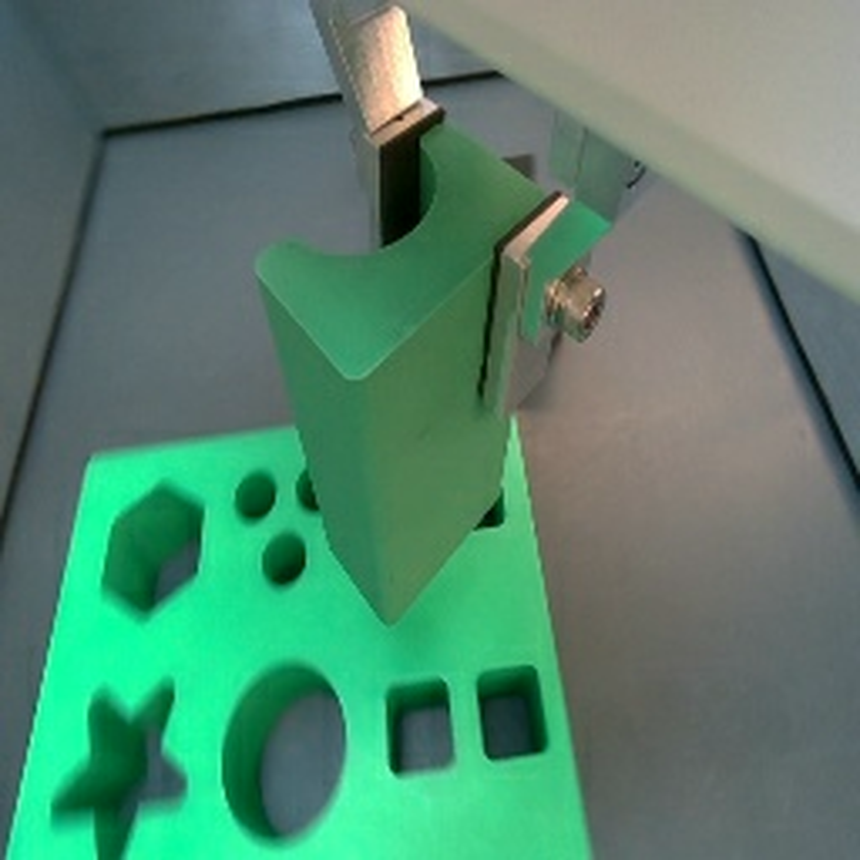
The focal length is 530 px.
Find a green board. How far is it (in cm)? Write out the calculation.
Location: (203, 670)
Edge pixels: (52, 645), (552, 645)
Size in pixels = 552 − 52 = 500 px
True size ≈ 22.8 cm
Depth = focal length × true size ÷ size in pixels = 530 × 22.8 ÷ 500 = 24.2 cm
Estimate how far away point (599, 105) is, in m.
0.06
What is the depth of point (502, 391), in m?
0.13
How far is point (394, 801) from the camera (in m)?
0.21
